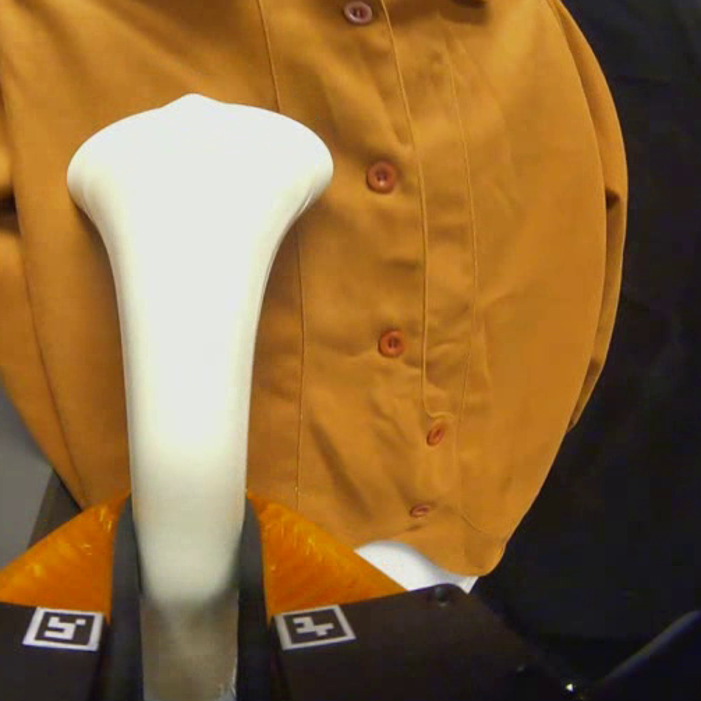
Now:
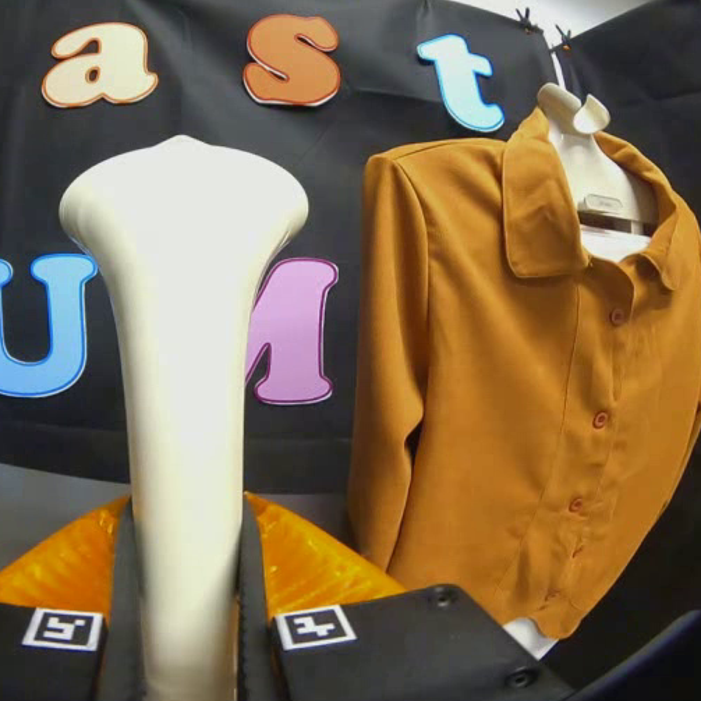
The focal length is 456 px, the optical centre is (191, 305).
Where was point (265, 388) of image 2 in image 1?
hidden
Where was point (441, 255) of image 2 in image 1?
out of view
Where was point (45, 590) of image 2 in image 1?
on the gripper
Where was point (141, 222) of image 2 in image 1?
moved
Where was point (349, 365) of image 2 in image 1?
hidden
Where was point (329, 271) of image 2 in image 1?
hidden
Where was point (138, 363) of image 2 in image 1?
moved
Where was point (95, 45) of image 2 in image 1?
out of view
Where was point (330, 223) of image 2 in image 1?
hidden
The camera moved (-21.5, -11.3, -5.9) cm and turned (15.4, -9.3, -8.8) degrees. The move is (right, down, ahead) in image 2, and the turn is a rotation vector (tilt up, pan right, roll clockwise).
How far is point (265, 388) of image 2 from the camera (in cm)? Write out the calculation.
Match in image 1: hidden, so can't triangulate
Depth ≈ 82.3 cm
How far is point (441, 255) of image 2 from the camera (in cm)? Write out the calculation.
Match in image 1: out of view, so can't triangulate
Depth ≈ 28.8 cm
